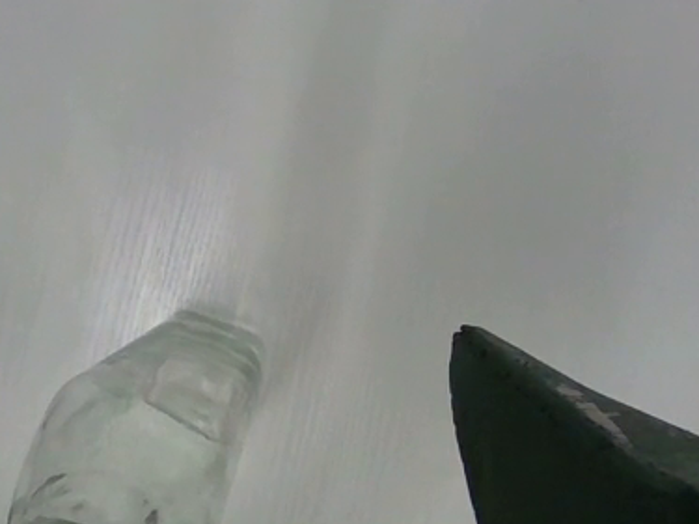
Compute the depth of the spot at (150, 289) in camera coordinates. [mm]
388
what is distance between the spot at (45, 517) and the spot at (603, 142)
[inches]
12.7
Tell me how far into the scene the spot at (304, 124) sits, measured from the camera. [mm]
389
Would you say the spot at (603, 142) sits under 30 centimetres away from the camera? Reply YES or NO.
NO
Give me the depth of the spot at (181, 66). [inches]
15.2
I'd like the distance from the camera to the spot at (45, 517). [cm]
14.9
